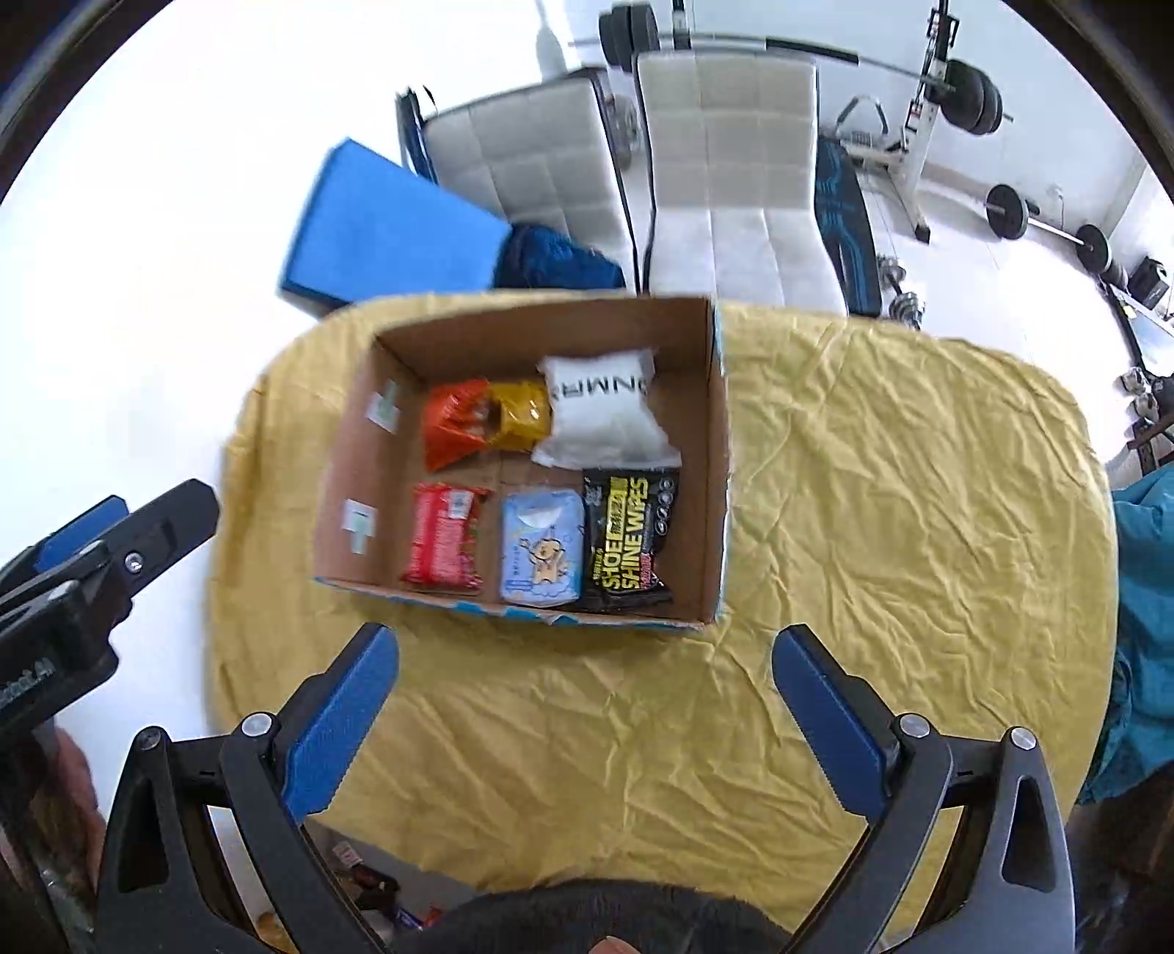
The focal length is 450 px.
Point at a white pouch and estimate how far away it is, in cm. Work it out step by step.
Location: (606, 415)
Endpoints: (596, 358), (607, 469)
Apparent size = √((607 - 596)² + (469 - 358)²) = 112 px
Physical size ≈ 9.7 cm
Depth = focal length × physical size / apparent size = 450 × 9.7 / 112 = 39.0 cm
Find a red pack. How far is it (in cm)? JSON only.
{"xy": [445, 536], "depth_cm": 39.7}
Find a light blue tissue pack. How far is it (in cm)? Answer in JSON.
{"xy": [541, 551], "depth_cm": 37.6}
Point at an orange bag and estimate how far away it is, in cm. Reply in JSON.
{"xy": [456, 423], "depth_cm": 40.9}
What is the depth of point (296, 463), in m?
0.491
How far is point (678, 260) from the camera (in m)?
0.843
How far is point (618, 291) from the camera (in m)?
0.844
